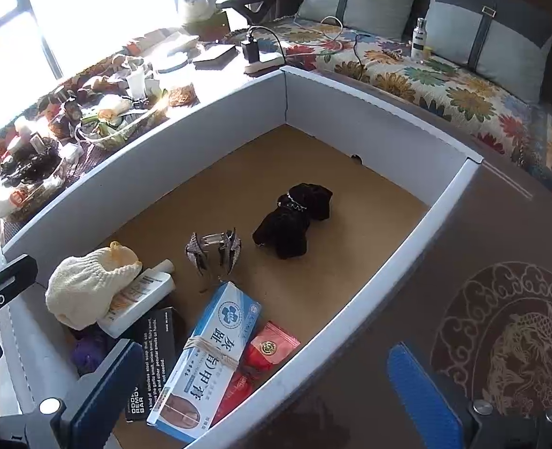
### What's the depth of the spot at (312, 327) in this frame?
roughly 0.267 metres

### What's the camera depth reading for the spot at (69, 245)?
roughly 0.308 metres

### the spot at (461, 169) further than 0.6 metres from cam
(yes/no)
no

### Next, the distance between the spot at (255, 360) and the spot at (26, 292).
roughly 0.274 metres

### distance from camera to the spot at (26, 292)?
roughly 0.245 metres

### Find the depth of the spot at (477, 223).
roughly 0.335 metres

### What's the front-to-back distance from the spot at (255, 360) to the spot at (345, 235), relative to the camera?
roughly 0.101 metres

